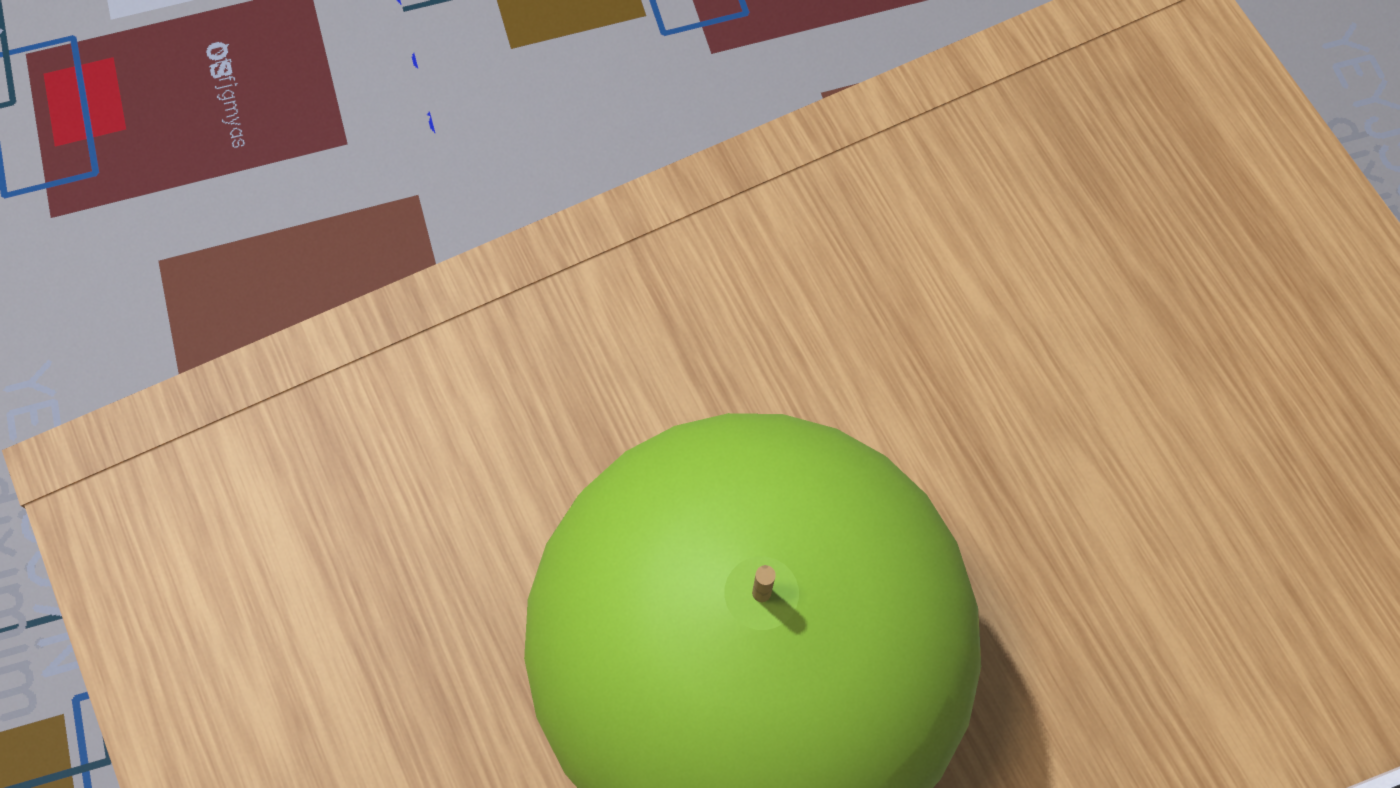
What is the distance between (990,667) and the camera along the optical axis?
0.805ft

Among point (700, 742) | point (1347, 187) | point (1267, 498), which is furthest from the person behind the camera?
point (1347, 187)

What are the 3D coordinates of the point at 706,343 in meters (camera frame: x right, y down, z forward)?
(0.001, -0.009, 0.266)

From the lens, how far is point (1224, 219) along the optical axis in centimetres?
27.6

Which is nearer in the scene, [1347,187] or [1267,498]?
[1267,498]

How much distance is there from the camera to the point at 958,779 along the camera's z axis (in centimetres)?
23.9

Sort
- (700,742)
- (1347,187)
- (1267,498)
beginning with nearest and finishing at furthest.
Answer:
(700,742)
(1267,498)
(1347,187)

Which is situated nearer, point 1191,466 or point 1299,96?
point 1191,466

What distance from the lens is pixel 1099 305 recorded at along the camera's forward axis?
0.269 m

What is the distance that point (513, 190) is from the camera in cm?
80.6

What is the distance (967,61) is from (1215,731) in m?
0.137

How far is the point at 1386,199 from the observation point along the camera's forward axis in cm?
80.8

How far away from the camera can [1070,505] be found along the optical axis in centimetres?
25.6

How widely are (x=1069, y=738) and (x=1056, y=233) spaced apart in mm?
96

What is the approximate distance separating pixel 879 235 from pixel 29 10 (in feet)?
2.442

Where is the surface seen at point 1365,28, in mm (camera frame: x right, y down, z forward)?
(398, -218, 848)

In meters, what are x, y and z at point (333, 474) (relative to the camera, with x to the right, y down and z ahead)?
(-0.066, 0.015, 0.257)

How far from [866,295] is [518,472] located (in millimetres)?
74

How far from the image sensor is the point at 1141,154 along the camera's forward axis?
0.281 m

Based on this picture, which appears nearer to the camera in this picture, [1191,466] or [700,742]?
[700,742]

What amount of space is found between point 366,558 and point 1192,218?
0.169 meters

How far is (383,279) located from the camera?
0.786 metres

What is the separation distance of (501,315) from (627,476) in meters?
0.076
